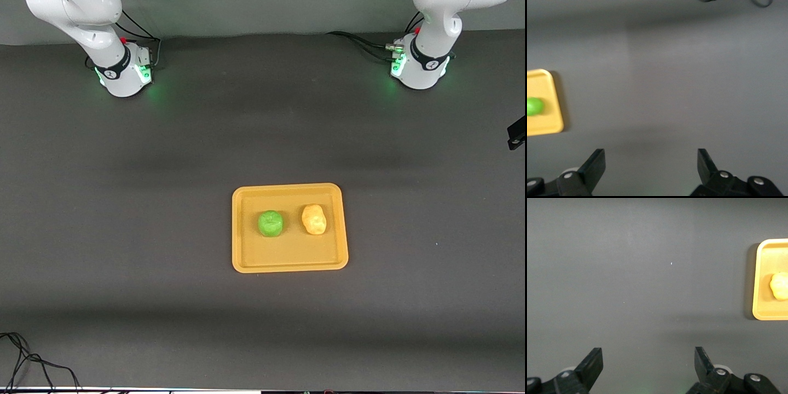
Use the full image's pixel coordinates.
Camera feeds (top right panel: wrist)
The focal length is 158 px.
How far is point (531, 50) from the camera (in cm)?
64.8
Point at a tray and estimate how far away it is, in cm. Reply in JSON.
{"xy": [551, 102], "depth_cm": 67.0}
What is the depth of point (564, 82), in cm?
65.6
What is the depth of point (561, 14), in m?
0.61
